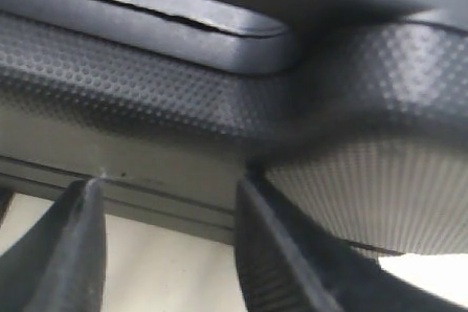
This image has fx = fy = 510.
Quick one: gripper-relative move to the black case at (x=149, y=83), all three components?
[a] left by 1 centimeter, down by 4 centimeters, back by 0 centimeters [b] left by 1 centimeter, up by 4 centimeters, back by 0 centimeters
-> [b]
